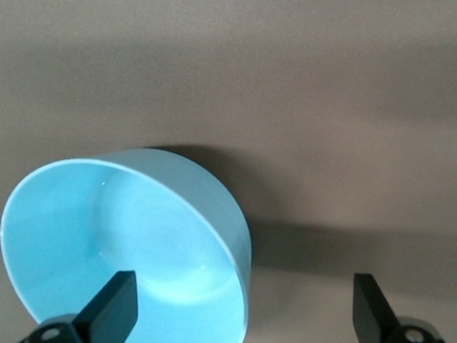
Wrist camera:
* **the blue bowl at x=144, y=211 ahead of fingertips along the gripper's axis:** 36mm
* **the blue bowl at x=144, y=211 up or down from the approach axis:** up
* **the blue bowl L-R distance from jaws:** left: 58mm
